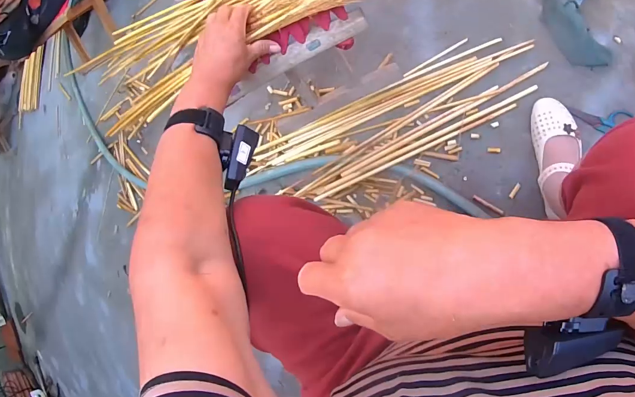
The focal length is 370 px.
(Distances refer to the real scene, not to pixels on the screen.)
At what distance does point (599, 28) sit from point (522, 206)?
0.424 meters

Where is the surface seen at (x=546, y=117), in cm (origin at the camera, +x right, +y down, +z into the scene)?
(41.4, -14.5, 56.6)

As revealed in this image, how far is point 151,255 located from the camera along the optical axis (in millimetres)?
271

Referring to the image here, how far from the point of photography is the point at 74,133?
3.639 feet

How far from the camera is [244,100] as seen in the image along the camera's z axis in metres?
0.822

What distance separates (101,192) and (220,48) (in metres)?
0.906

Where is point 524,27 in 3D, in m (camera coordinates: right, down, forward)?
(0.403, -0.341, 0.592)

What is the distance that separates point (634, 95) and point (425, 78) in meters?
0.457

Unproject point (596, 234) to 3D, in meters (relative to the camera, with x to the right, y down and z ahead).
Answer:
(0.146, 0.023, 0.155)

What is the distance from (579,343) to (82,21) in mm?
1589

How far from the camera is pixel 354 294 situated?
187 mm

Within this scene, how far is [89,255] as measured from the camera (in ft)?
3.667

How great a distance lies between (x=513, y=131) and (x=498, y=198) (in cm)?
13.4

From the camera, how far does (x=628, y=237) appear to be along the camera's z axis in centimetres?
15.1

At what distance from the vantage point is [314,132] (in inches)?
29.72

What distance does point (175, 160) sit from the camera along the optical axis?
12.86 inches

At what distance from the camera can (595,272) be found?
14.4 cm
